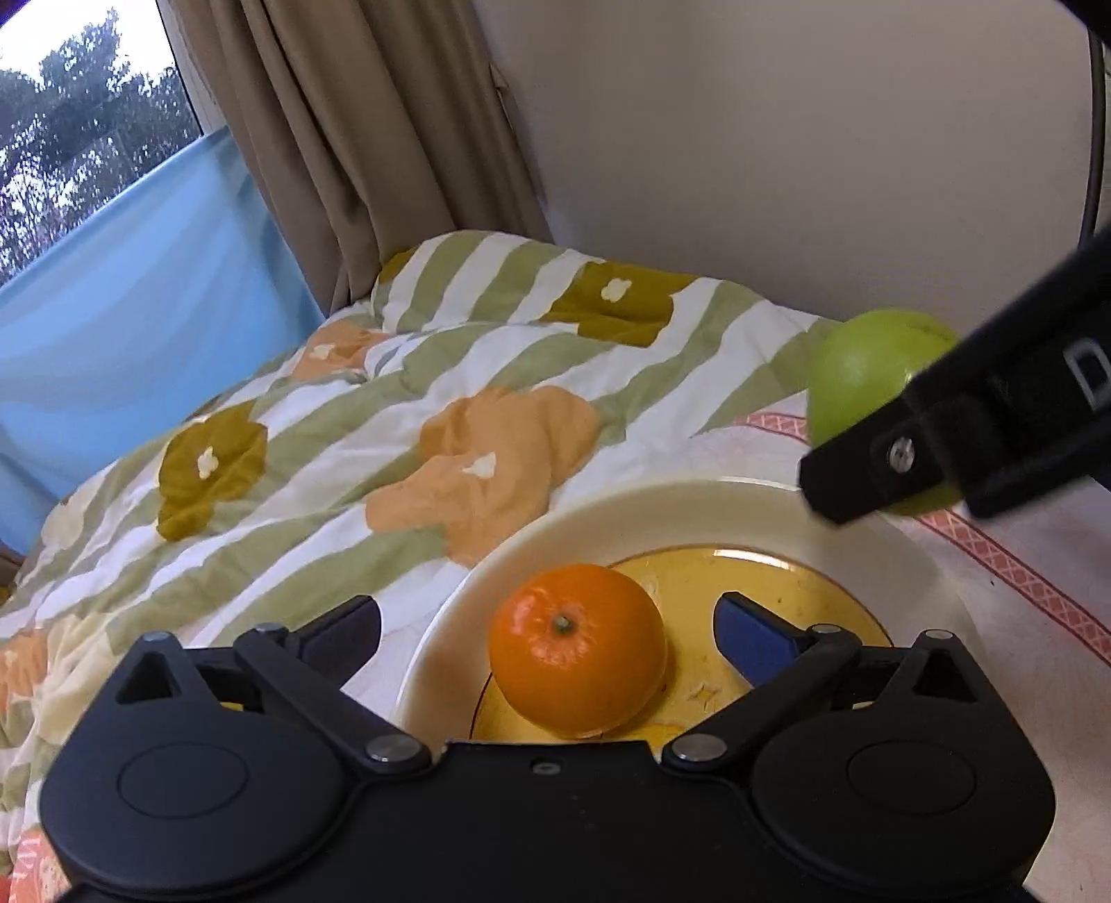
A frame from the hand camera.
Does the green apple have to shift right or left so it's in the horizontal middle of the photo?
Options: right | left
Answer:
left
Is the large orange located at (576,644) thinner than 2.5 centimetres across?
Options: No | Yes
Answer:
No
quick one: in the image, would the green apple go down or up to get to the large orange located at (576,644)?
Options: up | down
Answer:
down
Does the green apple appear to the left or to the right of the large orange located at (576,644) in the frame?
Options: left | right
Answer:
right
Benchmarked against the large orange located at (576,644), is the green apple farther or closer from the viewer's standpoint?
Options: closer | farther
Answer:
closer
